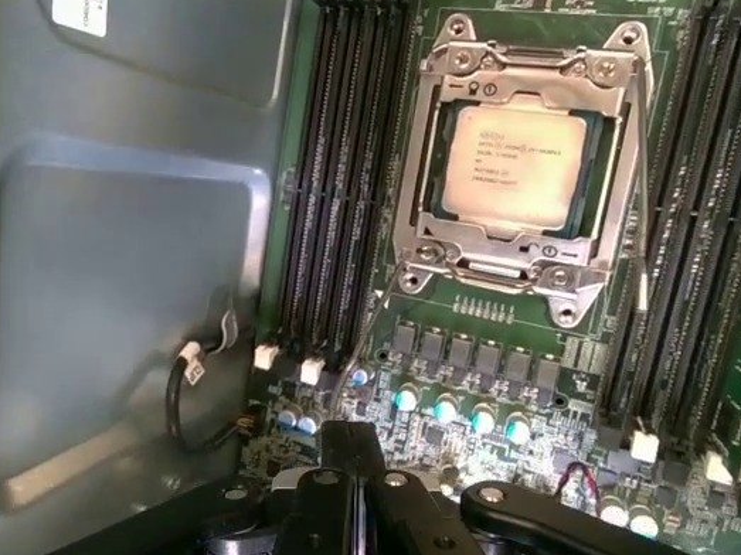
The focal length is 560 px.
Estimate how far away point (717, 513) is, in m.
0.185
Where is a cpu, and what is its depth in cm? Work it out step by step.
Pixel: (516, 164)
Edges: (445, 162), (577, 178)
Size in pixels = sqrt((577 - 445)^2 + (178 - 162)^2) = 133 px
True size ≈ 4.4 cm
Depth = focal length * true size / size in pixels = 560 * 4.4 / 133 = 18.5 cm
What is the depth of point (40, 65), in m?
0.120
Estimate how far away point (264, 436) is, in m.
0.245
